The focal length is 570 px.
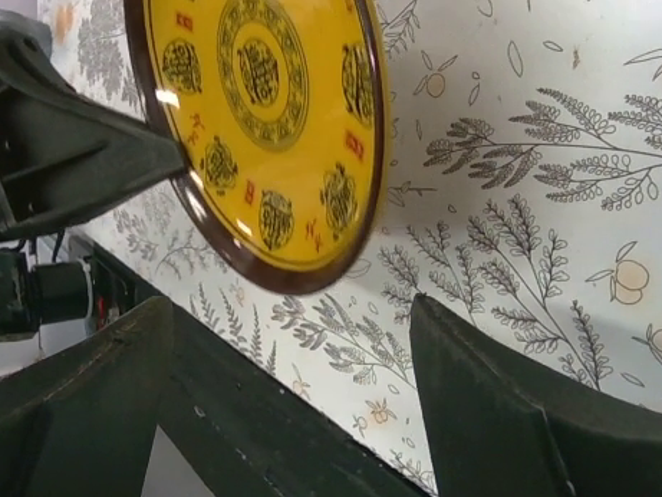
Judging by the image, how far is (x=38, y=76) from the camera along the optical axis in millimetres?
254

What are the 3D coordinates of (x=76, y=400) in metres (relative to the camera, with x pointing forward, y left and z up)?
(0.082, 0.038, -0.023)

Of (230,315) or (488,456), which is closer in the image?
(488,456)

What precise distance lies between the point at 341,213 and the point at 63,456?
11.2cm

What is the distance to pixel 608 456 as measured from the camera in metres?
0.06

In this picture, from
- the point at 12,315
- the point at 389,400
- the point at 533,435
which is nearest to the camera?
the point at 533,435

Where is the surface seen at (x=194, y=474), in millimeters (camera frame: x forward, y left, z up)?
(434, 106, -175)

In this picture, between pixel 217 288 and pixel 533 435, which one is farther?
pixel 217 288

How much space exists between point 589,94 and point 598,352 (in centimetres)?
8.0

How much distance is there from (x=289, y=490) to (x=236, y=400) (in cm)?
7.0

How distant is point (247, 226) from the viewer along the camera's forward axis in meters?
0.22

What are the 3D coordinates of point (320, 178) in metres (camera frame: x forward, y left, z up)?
(0.181, 0.003, 0.022)

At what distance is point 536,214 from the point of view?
194mm

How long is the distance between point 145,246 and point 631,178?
1.274ft

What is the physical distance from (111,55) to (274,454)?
14.91 inches

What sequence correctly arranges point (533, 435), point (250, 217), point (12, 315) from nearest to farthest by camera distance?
1. point (533, 435)
2. point (250, 217)
3. point (12, 315)

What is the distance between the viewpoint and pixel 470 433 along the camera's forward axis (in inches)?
3.93

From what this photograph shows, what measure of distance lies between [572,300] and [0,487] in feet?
0.56

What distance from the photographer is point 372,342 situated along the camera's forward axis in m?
0.26

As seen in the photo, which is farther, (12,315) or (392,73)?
(12,315)

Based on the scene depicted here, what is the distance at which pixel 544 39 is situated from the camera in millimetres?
185

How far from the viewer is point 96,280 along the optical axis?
565mm

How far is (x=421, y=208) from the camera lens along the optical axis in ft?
0.76
